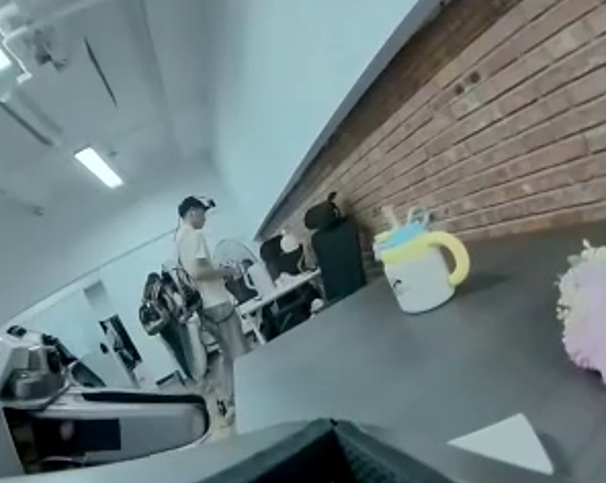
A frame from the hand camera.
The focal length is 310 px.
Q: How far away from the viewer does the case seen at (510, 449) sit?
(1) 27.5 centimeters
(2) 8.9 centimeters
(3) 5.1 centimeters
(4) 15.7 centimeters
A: 4
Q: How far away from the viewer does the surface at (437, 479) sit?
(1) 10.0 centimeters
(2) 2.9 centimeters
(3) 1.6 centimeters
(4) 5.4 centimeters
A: 4
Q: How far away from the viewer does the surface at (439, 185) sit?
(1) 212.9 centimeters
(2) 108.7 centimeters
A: 2
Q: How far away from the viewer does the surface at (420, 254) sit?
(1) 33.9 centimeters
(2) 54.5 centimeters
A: 2
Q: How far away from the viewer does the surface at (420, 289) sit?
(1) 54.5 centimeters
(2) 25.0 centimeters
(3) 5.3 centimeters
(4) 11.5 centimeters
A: 1
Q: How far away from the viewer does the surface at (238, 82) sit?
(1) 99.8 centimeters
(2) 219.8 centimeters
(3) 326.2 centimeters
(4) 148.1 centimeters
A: 2
